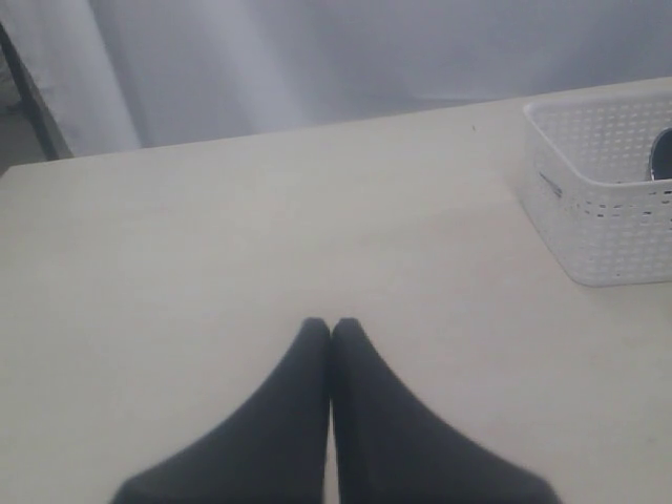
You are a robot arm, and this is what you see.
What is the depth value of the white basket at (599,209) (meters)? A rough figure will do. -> I'd say 0.35 meters.
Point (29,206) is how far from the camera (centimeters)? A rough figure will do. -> About 57 centimeters from the camera.
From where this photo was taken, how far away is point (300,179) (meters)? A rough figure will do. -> Approximately 0.57 meters.
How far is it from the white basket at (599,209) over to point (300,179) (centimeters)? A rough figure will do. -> Roughly 31 centimeters.
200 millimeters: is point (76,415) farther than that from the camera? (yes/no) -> Yes.
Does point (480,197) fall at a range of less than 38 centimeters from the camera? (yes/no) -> No.
